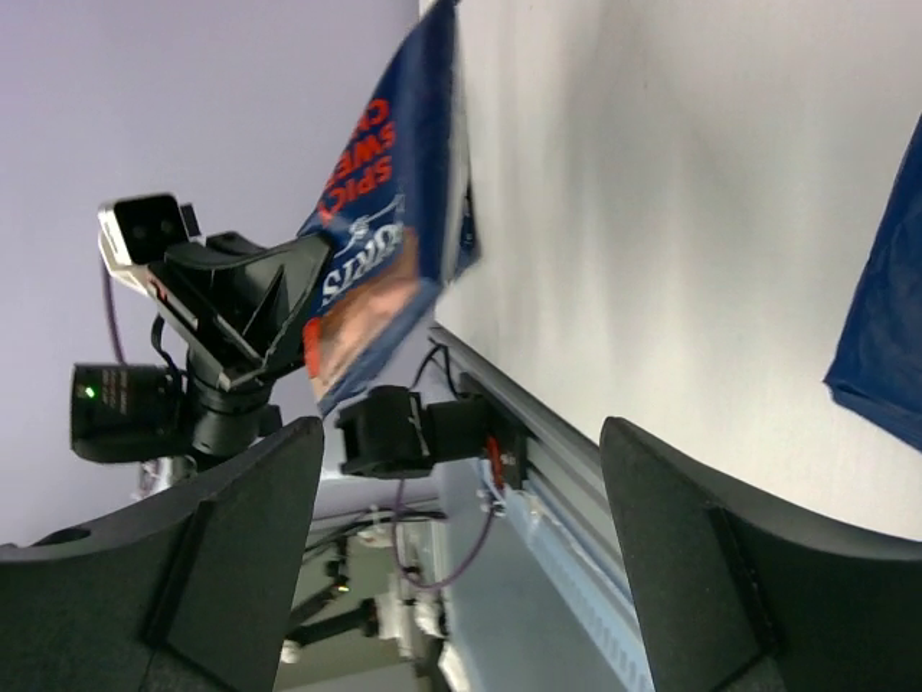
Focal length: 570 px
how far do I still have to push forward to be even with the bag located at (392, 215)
Measured along the approach axis, the fingertips are short of the bag located at (392, 215) by 10.4cm.

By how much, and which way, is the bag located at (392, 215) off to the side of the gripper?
The left/right displacement of the bag located at (392, 215) relative to the tool tip is 2.7cm to the left.

